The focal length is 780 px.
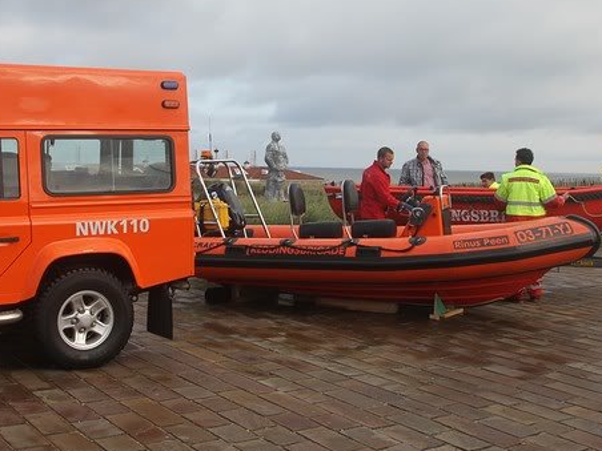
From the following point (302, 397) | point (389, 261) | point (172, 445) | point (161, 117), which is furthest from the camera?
point (389, 261)

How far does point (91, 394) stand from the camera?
5710 mm

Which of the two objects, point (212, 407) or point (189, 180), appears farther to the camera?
point (189, 180)

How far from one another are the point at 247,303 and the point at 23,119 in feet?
14.0

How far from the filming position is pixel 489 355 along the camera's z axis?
7067 millimetres

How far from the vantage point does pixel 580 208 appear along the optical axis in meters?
12.2

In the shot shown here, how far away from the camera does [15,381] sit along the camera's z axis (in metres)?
6.02

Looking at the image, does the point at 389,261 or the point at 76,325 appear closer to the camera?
the point at 76,325

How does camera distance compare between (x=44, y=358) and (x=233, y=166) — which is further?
(x=233, y=166)

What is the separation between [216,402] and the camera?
18.2 feet

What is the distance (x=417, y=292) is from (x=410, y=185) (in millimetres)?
3421

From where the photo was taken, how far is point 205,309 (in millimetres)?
9372

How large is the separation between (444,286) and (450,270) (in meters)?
0.33

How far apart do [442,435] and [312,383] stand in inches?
53.9

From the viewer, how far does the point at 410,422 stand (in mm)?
5206

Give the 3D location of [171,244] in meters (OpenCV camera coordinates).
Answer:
(-1.12, 0.16, 6.71)

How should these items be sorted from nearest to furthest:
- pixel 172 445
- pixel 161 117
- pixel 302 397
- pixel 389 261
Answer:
pixel 172 445, pixel 302 397, pixel 161 117, pixel 389 261

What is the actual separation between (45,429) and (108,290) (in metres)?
1.62

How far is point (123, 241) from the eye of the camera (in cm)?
649

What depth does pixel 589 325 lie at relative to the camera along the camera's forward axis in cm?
848

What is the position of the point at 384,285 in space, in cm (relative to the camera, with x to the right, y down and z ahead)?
(90, 65, 849)

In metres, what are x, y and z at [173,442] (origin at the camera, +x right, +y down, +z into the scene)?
(-0.76, 1.30, 4.76)

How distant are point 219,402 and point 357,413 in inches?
38.5
